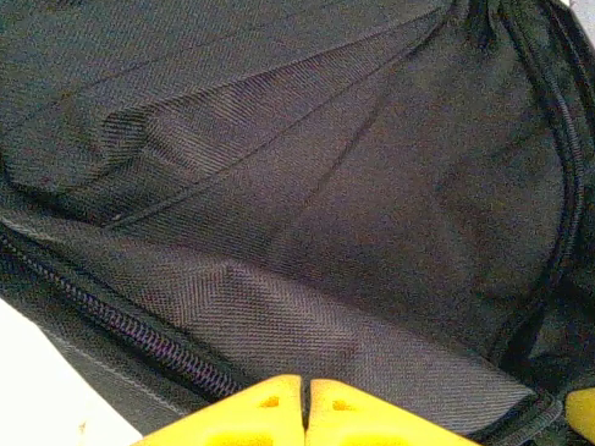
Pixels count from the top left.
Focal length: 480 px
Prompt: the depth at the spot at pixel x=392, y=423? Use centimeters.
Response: I'd estimate 7.2 cm.

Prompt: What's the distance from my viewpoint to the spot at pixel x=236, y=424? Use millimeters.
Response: Maybe 72 mm.

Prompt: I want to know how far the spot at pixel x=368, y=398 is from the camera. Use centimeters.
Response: The depth is 8.1 cm.

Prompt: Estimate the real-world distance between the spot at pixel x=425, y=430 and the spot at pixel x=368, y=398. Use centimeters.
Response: Straight line: 1.3 cm.

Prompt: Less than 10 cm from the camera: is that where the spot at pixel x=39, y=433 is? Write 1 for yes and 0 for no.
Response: 0

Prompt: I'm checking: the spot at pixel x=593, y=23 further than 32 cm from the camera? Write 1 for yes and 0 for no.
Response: 1

